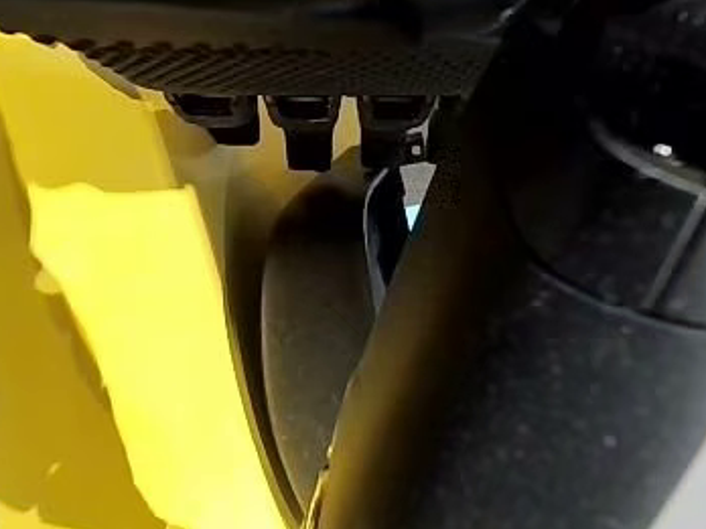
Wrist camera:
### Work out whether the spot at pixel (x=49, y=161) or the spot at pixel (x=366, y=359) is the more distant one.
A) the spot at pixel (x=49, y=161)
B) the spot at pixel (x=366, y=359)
A)

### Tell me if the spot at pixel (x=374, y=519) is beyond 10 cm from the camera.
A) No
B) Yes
A)

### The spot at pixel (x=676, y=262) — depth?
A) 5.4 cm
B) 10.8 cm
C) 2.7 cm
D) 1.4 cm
A)

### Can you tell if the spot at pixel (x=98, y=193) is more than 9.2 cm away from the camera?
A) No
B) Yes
B)

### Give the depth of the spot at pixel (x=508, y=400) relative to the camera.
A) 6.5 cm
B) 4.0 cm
A)

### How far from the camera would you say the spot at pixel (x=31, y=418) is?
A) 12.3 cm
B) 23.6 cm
A)

